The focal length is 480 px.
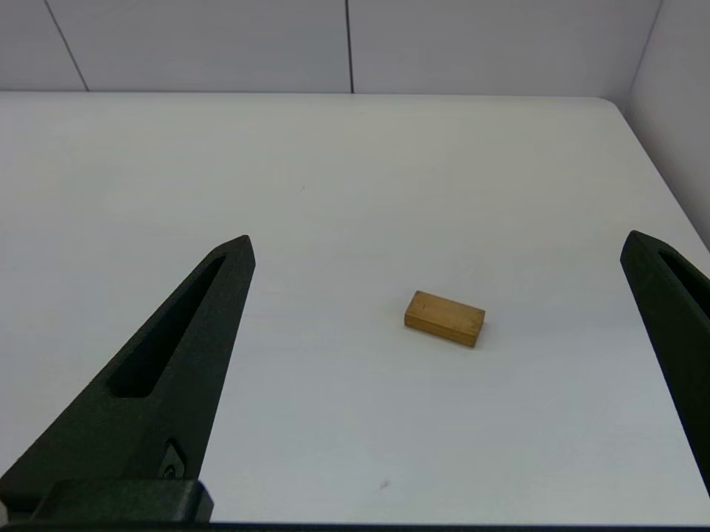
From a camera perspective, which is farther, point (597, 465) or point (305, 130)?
point (305, 130)

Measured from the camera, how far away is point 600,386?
32.8 centimetres

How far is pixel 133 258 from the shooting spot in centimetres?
44.8

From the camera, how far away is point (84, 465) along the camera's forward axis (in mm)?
66

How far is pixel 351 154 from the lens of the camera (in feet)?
1.837

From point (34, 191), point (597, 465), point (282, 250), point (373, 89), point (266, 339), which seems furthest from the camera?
point (373, 89)

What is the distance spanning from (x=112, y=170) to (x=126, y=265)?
0.168 m

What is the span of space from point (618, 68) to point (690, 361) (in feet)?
2.131

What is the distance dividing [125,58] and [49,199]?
10.15 inches

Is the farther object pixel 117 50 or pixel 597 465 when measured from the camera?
pixel 117 50

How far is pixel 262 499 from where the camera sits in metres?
0.291

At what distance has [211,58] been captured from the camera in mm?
653

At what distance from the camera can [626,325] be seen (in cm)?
36.4

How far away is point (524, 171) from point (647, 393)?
0.281 m

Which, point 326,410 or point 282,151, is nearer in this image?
point 326,410

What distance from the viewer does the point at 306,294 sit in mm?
404

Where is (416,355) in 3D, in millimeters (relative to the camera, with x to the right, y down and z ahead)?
(46, 67, 355)

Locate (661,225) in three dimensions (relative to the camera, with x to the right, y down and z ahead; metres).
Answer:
(0.302, -0.040, 0.446)

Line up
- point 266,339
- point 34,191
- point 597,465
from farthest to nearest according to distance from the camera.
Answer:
point 34,191 → point 266,339 → point 597,465

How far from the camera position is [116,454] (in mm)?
68

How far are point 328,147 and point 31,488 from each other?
53.6 cm

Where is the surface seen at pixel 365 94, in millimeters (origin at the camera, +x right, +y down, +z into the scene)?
(16, -240, 669)

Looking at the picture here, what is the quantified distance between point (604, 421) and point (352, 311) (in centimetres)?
20.0
